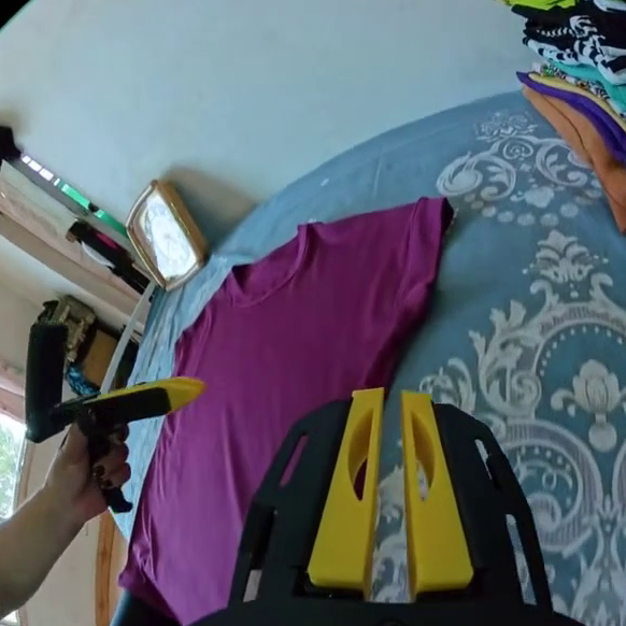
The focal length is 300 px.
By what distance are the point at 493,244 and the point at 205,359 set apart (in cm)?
79.7

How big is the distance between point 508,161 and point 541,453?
564mm

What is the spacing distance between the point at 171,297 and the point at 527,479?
6.342 ft

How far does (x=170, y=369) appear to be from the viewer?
1.14m

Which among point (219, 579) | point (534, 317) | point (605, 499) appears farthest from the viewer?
point (219, 579)

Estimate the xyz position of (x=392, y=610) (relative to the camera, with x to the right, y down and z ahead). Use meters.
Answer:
(0.011, 0.052, 0.034)

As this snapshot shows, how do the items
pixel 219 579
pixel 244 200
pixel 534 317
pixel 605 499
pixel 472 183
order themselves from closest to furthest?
pixel 605 499
pixel 534 317
pixel 219 579
pixel 472 183
pixel 244 200

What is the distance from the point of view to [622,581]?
0.08 meters

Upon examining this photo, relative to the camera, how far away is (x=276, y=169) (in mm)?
1299

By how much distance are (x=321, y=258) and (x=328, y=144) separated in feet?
2.23

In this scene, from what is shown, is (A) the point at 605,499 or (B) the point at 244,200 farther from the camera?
(B) the point at 244,200

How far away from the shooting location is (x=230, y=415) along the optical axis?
0.63m

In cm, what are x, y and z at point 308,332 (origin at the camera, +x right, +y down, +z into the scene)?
(-1.0, 3.7, 58.6)

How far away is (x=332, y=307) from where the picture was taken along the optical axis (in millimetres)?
576

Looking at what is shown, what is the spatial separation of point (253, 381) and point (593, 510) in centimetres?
61.2

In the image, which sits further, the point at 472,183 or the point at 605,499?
the point at 472,183

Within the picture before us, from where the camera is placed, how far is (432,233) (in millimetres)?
484

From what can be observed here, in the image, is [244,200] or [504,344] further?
[244,200]

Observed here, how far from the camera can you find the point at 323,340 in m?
0.54

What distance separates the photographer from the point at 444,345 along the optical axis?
0.36m

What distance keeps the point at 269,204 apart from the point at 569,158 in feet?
3.71

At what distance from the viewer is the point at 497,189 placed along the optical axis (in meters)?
0.47

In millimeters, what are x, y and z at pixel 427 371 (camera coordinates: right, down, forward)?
(141, 69, 352)
